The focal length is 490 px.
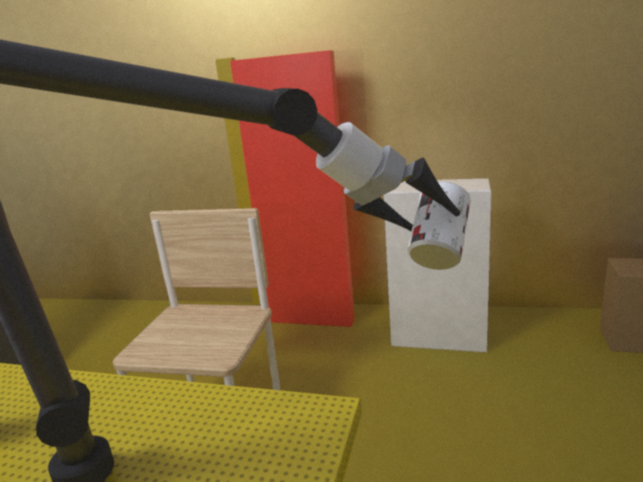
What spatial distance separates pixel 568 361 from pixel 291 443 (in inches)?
74.12

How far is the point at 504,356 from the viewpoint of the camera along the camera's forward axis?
7.284 feet

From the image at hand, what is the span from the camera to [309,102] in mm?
579

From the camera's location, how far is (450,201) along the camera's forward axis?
2.180 feet

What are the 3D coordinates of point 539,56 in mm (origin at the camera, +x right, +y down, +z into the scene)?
(966, -817, 2184)

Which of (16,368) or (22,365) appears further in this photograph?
(16,368)

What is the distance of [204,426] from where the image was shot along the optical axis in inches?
27.05

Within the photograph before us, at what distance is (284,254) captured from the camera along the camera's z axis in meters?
2.53

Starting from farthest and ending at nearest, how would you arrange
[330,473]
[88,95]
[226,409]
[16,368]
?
[16,368]
[226,409]
[330,473]
[88,95]

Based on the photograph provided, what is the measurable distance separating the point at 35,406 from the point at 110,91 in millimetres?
538

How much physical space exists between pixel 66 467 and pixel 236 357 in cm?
98.6

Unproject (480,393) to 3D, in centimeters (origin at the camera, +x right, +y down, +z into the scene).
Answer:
(64.3, 61.7, 200.0)

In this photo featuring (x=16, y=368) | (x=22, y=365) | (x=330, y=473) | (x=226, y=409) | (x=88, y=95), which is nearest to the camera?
(x=88, y=95)

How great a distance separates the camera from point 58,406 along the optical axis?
0.56 m

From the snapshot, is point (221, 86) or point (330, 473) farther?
point (330, 473)

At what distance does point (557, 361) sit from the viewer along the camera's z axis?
215.1 cm

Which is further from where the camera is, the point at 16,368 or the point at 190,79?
the point at 16,368

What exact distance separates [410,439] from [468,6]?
5.983ft

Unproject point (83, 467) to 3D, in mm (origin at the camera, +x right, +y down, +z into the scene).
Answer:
(-284, 270, 588)

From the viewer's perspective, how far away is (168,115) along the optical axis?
2.65m

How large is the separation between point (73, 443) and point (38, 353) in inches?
4.69

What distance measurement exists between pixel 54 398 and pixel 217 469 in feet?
0.69

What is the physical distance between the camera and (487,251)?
208.9 centimetres
